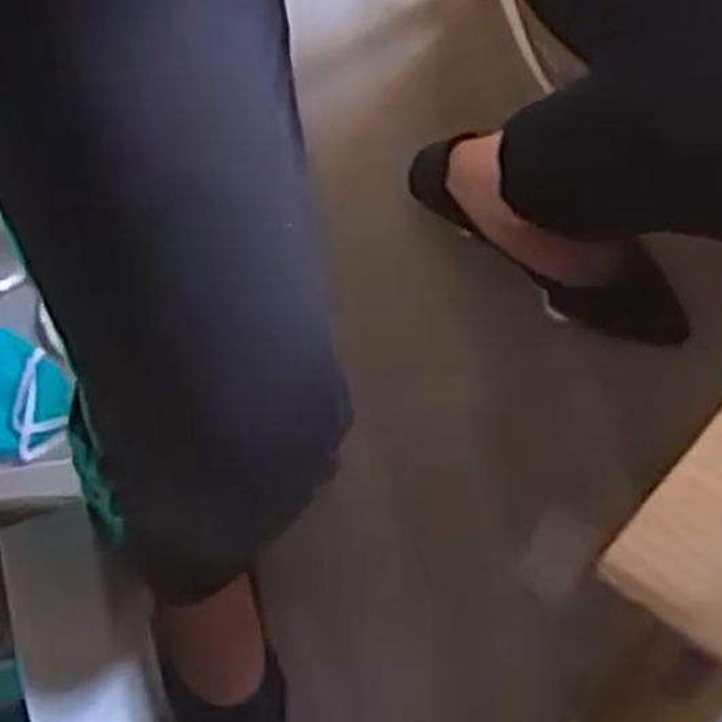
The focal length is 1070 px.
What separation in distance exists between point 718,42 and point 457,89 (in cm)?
51.1

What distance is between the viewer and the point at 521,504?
96.4 centimetres

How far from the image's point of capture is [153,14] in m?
0.451

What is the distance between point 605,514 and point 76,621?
570mm

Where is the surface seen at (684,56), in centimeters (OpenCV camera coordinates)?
(14.7, -14.2, 51.4)

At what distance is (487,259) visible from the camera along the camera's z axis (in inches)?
39.59

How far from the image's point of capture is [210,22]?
460 millimetres

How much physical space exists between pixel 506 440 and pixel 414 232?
20.2 cm

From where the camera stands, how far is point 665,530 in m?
0.437

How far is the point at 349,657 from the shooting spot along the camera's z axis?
0.908 m

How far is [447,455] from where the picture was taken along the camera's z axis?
0.967m

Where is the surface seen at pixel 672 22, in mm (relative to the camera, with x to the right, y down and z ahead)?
(141, -157, 510)

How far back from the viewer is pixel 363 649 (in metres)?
0.913

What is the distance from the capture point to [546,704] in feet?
3.007

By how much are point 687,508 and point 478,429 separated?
537mm

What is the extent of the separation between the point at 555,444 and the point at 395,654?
0.227m

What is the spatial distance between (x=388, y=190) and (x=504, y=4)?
0.208 metres

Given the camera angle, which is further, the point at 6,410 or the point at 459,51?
the point at 459,51

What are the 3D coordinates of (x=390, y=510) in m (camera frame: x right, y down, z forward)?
(0.021, 0.127, 0.949)
